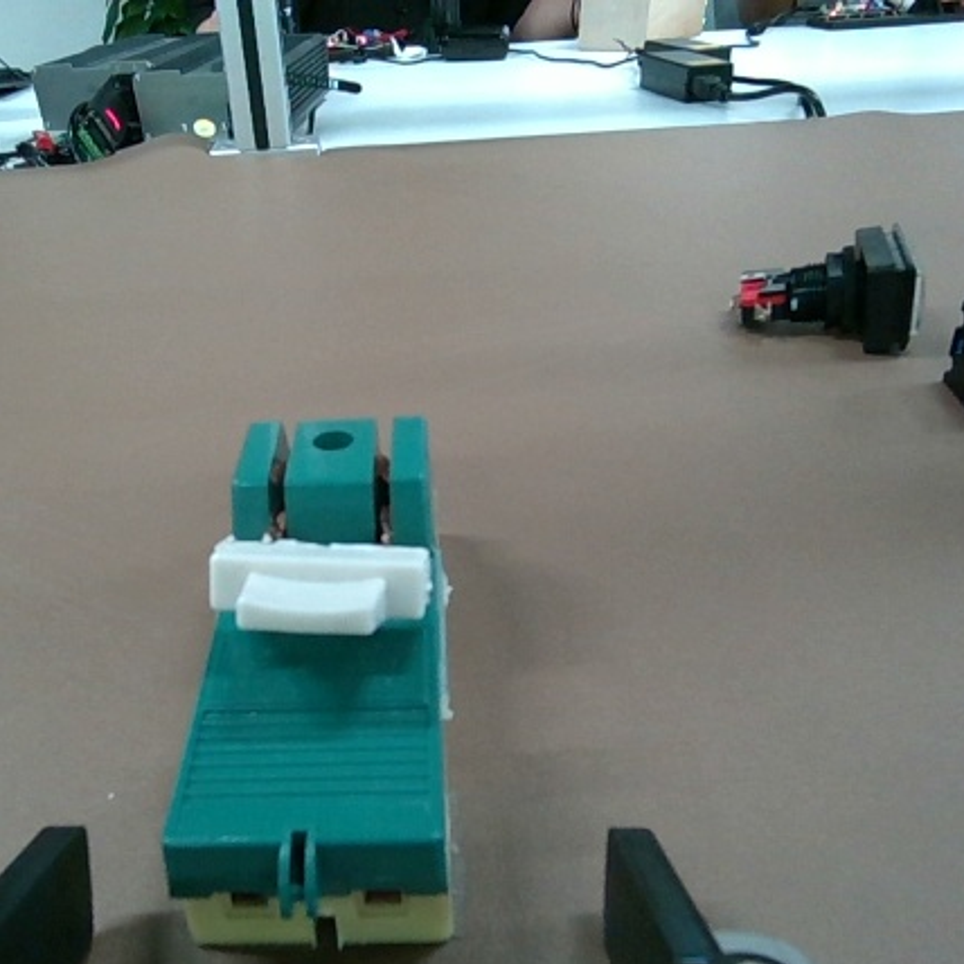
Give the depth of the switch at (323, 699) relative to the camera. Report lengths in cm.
Looking through the camera, the switch at (323, 699) is about 15.0 cm away.
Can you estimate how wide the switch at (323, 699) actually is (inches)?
Width-wise, the switch at (323, 699) comes in at 1.7 in.
